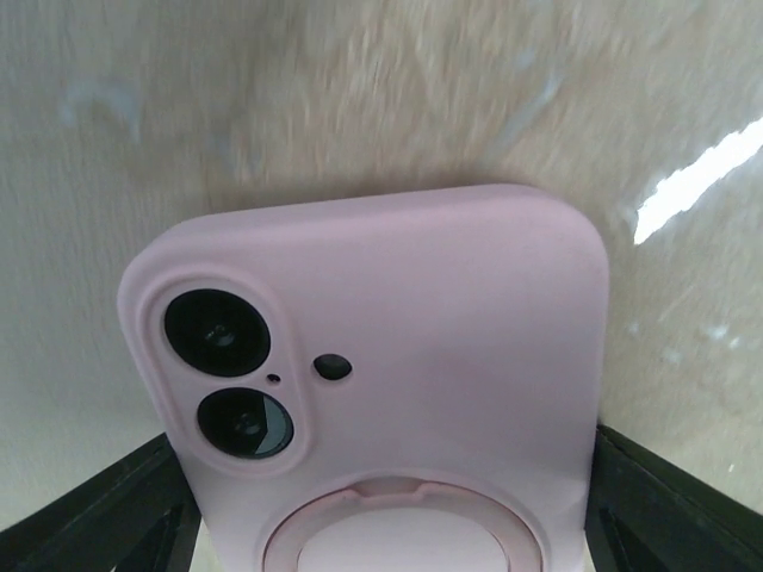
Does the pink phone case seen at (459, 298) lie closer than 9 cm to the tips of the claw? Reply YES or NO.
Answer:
YES
